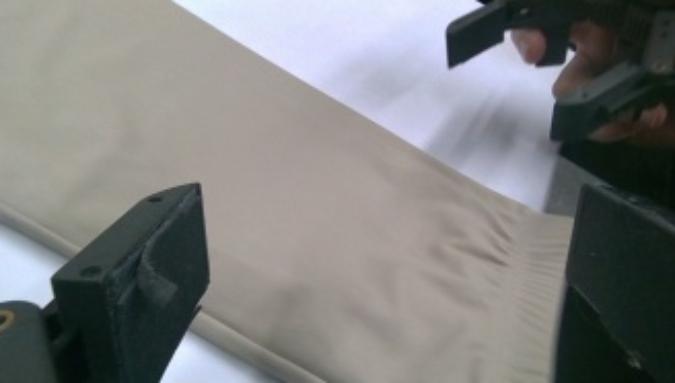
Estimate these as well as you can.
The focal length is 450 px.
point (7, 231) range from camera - 16.0 cm
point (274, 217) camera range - 20.1 cm
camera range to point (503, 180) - 27.5 cm
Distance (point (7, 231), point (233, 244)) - 8.1 cm
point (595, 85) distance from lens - 19.0 cm
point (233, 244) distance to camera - 18.5 cm
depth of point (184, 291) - 8.8 cm
